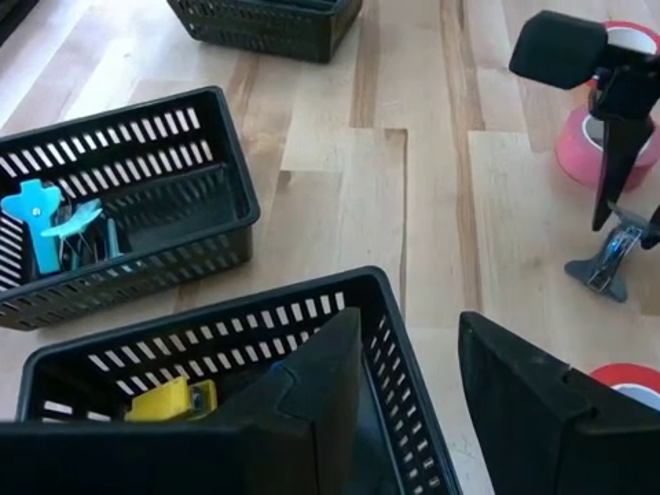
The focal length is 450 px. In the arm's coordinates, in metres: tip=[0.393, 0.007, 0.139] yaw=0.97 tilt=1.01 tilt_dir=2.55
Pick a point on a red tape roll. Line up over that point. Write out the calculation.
Red tape roll: at (618, 376)
Spot straight below the gripper: (396, 450)
Offset right in the picture ≈ 0.106 m
Offset up in the picture ≈ 0.031 m
Picture right, in the arm's axes = (cos(yaw), sin(yaw)) = (cos(0.97), sin(0.97)) = (0.565, 0.825)
Picture up, in the arm's axes = (-sin(yaw), cos(yaw)) = (-0.825, 0.565)
Move = offset right · picture right + offset up · picture up = 0.106 · (0.565, 0.825) + 0.031 · (-0.825, 0.565) = (0.034, 0.105) m
New position = tip + move = (0.393, 0.007) + (0.034, 0.105) = (0.427, 0.112) m
Distance to move = √(0.034² + 0.105²) = 0.110 m
Lined up before the move (within 0.02 m)? 0.110 ≥ 0.02, so no
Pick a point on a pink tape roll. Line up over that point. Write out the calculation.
Pink tape roll: at (578, 149)
Spot straight below the gripper: (396, 450)
Offset right in the picture ≈ 0.123 m
Offset up in the picture ≈ 0.179 m
Picture right, in the arm's axes = (cos(yaw), sin(yaw)) = (cos(0.97), sin(0.97)) = (0.565, 0.825)
Picture up, in the arm's axes = (-sin(yaw), cos(yaw)) = (-0.825, 0.565)
Move = offset right · picture right + offset up · picture up = 0.123 · (0.565, 0.825) + 0.179 · (-0.825, 0.565) = (-0.078, 0.203) m
New position = tip + move = (0.393, 0.007) + (-0.078, 0.203) = (0.315, 0.210) m
Distance to move = √((-0.078)² + 0.203²) = 0.217 m
Lined up before the move (within 0.02 m)? 0.217 ≥ 0.02, so no
